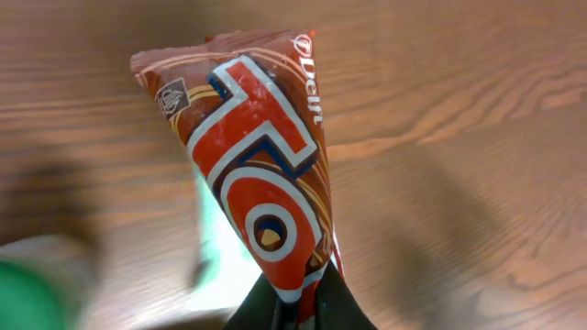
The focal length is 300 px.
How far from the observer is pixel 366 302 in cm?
27.8

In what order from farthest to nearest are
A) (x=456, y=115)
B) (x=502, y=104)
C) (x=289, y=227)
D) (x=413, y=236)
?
(x=502, y=104), (x=456, y=115), (x=413, y=236), (x=289, y=227)

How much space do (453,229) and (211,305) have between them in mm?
257

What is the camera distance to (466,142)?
0.33 m

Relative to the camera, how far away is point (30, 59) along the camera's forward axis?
0.634 feet

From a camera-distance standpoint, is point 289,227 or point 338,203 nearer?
point 289,227

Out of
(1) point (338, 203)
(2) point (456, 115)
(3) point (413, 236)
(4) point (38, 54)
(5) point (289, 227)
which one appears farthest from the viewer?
(2) point (456, 115)

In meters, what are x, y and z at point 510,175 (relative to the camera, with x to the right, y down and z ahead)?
(0.263, 0.012, 0.360)

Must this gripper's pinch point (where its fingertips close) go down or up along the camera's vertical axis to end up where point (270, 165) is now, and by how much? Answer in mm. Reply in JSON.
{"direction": "up", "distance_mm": 34}

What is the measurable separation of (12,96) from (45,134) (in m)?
0.03

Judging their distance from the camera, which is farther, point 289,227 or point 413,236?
point 413,236

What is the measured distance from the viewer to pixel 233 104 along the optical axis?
7.1 centimetres

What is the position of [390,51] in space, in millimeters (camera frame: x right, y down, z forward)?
(96, -115, 301)

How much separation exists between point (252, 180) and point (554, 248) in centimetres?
48.4

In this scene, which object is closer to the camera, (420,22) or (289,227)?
(289,227)

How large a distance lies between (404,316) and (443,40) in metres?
0.30

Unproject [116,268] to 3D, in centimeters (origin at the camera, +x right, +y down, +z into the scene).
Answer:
(-12.5, 7.2, 20.6)

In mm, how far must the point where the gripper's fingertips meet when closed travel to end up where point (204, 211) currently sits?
150

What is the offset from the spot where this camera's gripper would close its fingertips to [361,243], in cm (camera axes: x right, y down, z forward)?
(6.3, 3.9, 18.3)

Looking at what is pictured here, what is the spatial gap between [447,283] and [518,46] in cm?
31.2

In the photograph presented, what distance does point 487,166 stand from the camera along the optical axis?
34.6 cm

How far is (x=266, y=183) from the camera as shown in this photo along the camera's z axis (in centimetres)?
6.8

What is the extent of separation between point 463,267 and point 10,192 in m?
0.40

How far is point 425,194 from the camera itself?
1.014 feet

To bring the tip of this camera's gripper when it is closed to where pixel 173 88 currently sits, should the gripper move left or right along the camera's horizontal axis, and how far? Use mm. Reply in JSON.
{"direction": "left", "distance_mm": 28}

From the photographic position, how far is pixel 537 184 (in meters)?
0.38

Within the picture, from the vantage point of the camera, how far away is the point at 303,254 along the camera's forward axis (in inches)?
2.67
